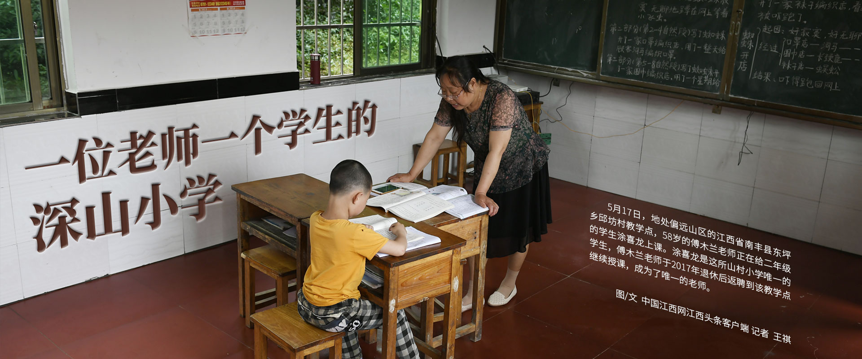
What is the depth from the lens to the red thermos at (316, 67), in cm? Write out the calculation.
Edges: (315, 53), (315, 84)
True span across the line of sight ≈ 21.8 cm
Apparent span = 84 - 53 = 31 px
Focal length ≈ 680 px
Depth = focal length × true span / apparent span = 680 × 21.8 / 31 = 478.2 cm
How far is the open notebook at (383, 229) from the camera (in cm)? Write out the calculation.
Edges: (349, 219), (440, 242)
True span across the line of sight ≈ 37.2 cm
Apparent span = √((440 - 349)² + (242 - 219)²) = 94 px
Depth = focal length × true span / apparent span = 680 × 37.2 / 94 = 269.1 cm
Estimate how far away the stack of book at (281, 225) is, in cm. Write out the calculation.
Edges: (263, 217), (295, 237)
True span across the line of sight ≈ 18.4 cm
Apparent span = √((295 - 263)² + (237 - 217)²) = 38 px
Depth = focal length × true span / apparent span = 680 × 18.4 / 38 = 329.3 cm
